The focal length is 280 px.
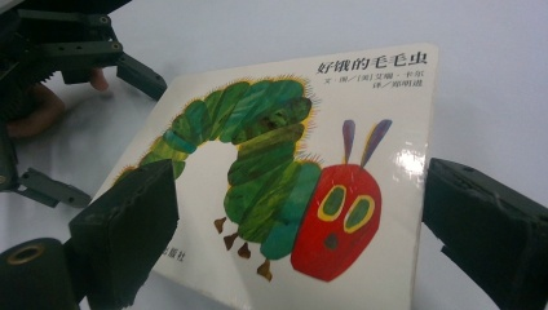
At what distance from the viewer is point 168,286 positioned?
0.490 feet

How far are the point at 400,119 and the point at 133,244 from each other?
0.303 feet

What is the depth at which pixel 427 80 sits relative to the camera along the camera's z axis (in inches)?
4.13

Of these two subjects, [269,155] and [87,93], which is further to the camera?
[87,93]

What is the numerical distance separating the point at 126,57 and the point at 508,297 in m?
0.245

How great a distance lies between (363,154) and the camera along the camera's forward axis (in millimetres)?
100

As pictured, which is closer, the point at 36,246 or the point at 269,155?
the point at 36,246

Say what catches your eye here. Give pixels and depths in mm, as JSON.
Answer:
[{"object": "cover", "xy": [291, 175], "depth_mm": 112}]

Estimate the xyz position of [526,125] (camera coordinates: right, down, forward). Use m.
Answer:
(0.134, -0.015, 0.148)

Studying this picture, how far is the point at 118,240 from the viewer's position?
6.3 centimetres

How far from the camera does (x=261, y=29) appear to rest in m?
0.250

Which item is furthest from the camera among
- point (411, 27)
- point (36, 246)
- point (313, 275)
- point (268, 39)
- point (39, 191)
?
point (268, 39)

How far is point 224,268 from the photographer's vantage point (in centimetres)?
10.2

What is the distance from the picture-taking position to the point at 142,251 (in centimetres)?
7.1

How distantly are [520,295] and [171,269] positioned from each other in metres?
0.111

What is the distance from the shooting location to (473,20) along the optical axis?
0.196 metres

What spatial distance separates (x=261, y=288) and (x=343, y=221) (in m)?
0.035

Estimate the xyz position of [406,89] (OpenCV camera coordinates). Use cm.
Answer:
(5.1, -2.5, 10.8)
